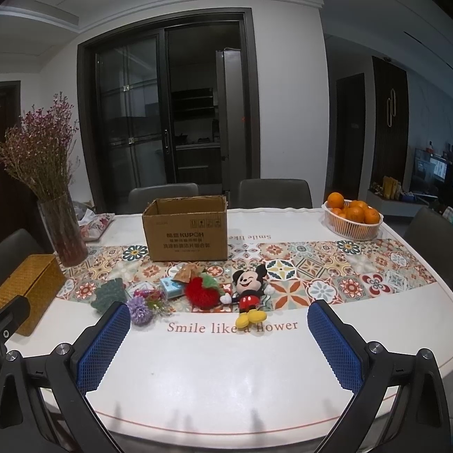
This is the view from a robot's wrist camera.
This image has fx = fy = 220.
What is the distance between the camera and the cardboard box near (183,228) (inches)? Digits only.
22
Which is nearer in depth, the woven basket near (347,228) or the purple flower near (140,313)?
purple flower
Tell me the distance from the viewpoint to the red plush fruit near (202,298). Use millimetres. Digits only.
448
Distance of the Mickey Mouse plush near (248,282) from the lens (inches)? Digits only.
18
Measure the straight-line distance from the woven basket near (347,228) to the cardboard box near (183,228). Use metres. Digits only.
0.56
